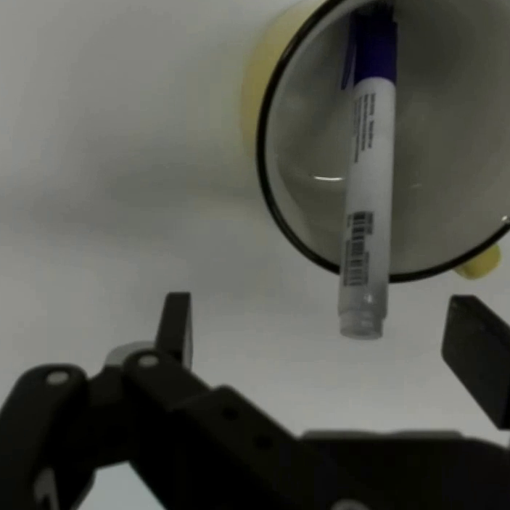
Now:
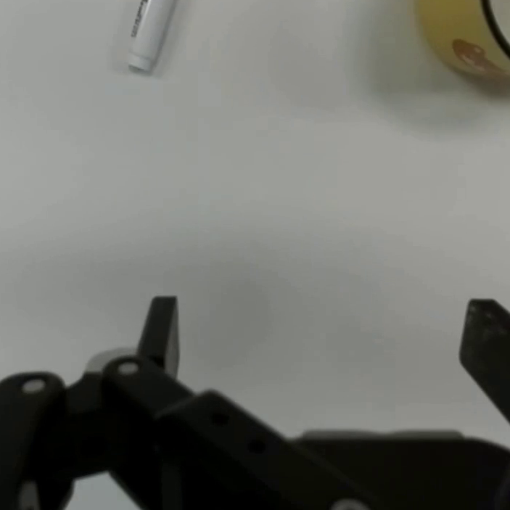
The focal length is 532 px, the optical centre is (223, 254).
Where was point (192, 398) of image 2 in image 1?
on the gripper
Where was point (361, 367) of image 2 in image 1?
hidden
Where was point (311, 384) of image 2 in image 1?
hidden
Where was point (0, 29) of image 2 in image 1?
out of view
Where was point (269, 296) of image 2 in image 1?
hidden
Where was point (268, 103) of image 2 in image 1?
[49, 174]
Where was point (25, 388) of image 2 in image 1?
on the gripper
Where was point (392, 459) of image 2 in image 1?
on the gripper
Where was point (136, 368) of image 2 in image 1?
on the gripper
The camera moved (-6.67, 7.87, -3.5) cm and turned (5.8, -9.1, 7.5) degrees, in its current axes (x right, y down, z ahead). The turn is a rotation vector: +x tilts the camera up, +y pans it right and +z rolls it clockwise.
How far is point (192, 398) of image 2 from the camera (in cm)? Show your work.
Same point in image 1: it moves with the camera, so can't triangulate
Depth ~ 9.8 cm
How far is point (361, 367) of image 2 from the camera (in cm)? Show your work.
Same point in image 1: hidden, so can't triangulate
Depth ~ 33.9 cm
